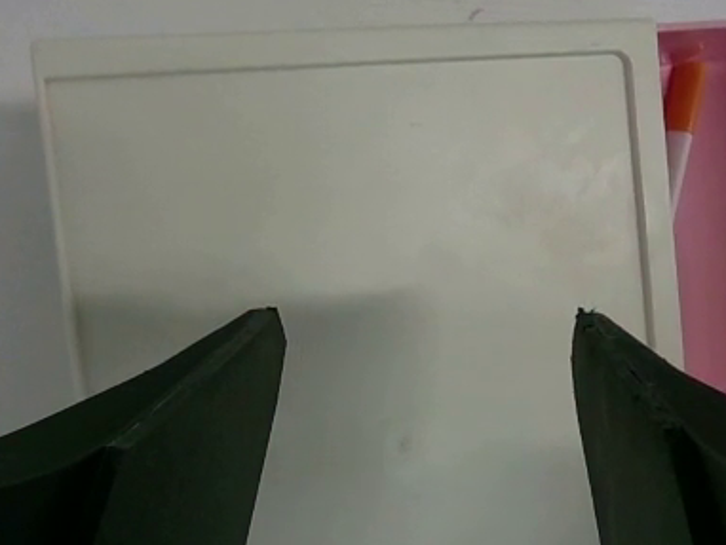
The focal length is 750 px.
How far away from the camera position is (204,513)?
4.40 inches

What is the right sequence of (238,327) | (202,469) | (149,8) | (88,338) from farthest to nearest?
(149,8), (88,338), (238,327), (202,469)

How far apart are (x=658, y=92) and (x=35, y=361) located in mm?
279

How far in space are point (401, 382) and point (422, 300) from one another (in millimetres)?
23

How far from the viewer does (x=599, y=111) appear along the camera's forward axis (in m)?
0.210

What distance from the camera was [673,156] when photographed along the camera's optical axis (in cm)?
28.6

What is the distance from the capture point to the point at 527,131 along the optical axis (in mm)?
207

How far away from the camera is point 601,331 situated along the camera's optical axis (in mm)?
125

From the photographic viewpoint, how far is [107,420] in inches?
3.72

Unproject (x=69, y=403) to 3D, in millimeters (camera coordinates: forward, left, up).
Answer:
(345, 127, -57)

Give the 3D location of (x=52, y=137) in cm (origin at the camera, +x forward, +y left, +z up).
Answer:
(18.9, 7.5, 3.3)

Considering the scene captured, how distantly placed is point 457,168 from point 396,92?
2.7cm

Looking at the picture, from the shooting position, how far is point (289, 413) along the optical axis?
20.2cm

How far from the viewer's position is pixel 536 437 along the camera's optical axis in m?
0.213

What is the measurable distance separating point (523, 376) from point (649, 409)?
0.404 feet

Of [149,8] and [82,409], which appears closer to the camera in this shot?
[82,409]

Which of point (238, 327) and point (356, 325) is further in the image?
point (356, 325)

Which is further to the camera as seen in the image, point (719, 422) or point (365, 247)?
point (365, 247)

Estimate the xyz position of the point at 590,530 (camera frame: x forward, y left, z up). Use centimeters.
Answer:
(21.8, -6.7, -7.7)

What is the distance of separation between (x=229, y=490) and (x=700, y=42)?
0.220 m

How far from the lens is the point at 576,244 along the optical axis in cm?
21.2

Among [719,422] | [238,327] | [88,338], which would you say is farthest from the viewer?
[88,338]

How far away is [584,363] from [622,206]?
93mm
